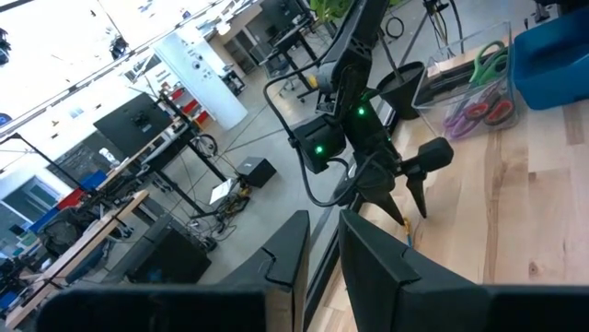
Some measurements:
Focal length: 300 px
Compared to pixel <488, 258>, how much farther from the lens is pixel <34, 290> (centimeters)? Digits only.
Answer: 185.5
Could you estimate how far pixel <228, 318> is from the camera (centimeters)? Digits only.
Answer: 3.6
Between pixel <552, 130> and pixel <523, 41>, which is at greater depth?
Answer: pixel <523, 41>
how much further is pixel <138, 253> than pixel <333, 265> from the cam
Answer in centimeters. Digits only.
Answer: 195.8
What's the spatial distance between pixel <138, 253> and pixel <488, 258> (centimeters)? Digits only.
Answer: 269.0
